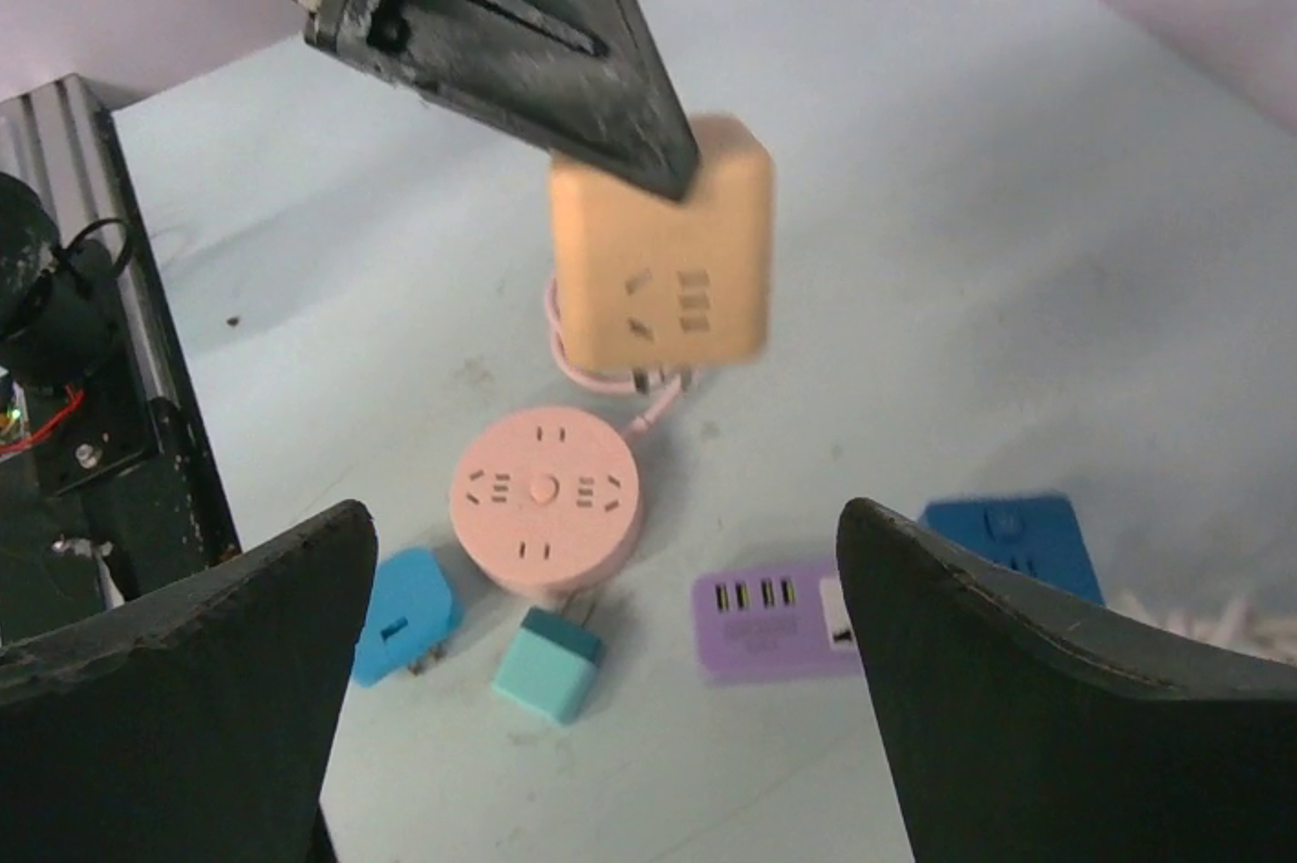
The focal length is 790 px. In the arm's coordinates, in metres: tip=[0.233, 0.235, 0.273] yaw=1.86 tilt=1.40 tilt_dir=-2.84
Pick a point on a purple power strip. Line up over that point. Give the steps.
Purple power strip: pixel (772, 626)
Where the gripper would land: (662, 732)
Offset right in the picture ~ 0.054 m
Offset up in the picture ~ 0.041 m
Picture right, in the arm's axes = (cos(yaw), sin(yaw)) = (cos(1.86), sin(1.86)) = (-0.285, 0.958)
Picture up, in the arm's axes = (-sin(yaw), cos(yaw)) = (-0.958, -0.285)
Move = offset right * picture right + offset up * picture up = 0.054 * (-0.285, 0.958) + 0.041 * (-0.958, -0.285) = (-0.055, 0.040) m
Goal = tip + move = (0.233, 0.235) + (-0.055, 0.040) = (0.178, 0.275) m
Distance to move = sqrt((-0.055)**2 + 0.040**2) = 0.068 m
Lined up before the move (within 0.02 m)? 0.068 >= 0.02, so no
